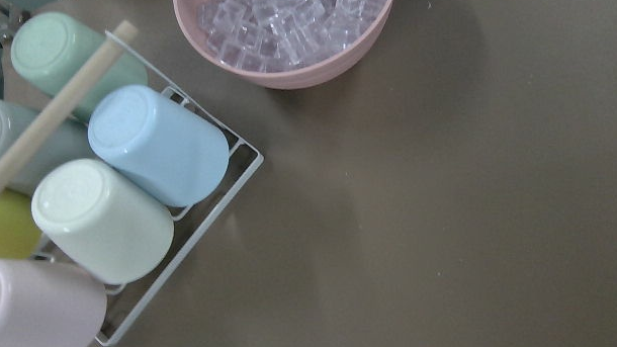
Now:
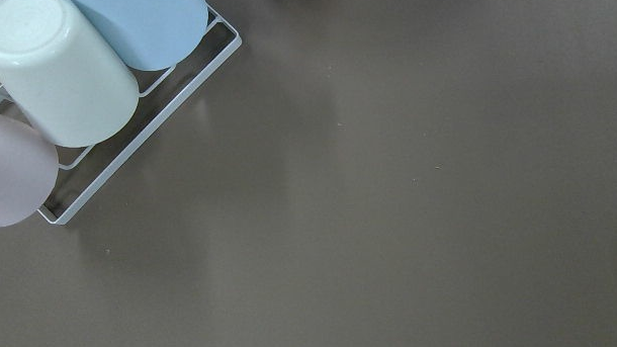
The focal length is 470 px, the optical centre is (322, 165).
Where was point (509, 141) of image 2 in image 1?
[525, 230]
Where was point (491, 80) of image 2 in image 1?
[499, 172]
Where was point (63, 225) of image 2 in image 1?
[114, 345]
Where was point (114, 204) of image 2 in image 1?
[159, 321]
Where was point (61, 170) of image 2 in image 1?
[109, 296]
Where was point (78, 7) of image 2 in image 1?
[115, 170]
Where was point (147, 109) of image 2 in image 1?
[183, 229]
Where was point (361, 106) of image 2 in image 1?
[378, 209]
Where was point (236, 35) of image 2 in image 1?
[257, 154]
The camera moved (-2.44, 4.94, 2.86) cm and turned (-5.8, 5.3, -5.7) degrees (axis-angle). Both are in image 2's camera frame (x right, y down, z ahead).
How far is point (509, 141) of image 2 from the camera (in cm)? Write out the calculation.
In image 1: (525, 230)
Lens distortion: small
Without the rotation = (525, 230) rotated by (5.8, -5.3, 5.7) degrees = (469, 197)
Parallax in y = 197 - 141 = 56 px
Pixels from centre = 197 - 165 = 32 px
Depth = (focal length × move down - pixels from centre × move ahead) / parallax = (470 × 4.94 - 32 × 2.86) / 56 = (2321.8 - 91.52) / 56 = 2230.28 / 56 = 39.8 cm
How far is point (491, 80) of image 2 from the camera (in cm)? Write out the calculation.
In image 1: (499, 172)
Lens distortion: small
Without the rotation = (499, 172) rotated by (5.8, -5.3, 5.7) degrees = (452, 140)
Parallax in y = 140 - 80 = 60 px
Pixels from centre = 140 - 165 = -25 px
Depth = (focal length × move down - pixels from centre × move ahead) / parallax = (470 × 4.94 - (-25) × 2.86) / 60 = (2321.8 - (-71.5)) / 60 = 2393.3 / 60 = 39.9 cm
